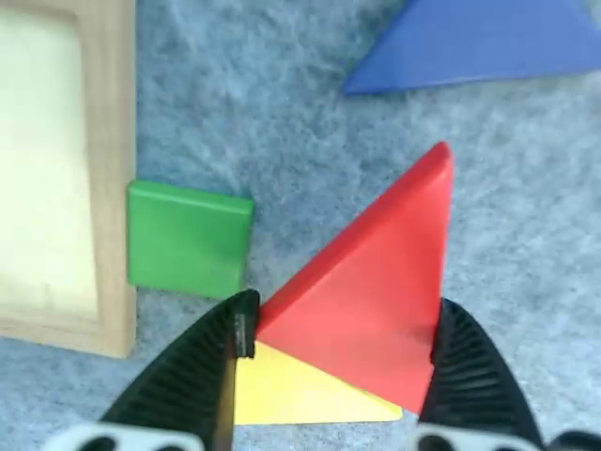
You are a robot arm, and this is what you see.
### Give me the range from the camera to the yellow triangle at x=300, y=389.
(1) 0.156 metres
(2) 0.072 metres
1

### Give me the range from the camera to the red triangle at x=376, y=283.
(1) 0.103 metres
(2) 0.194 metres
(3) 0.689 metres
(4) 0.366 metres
1

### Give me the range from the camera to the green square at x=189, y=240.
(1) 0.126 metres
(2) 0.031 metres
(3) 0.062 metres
1

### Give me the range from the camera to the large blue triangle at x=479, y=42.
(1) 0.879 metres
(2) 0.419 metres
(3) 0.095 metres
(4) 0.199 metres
3

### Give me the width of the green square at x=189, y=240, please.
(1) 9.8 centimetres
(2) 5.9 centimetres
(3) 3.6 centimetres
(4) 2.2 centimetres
3

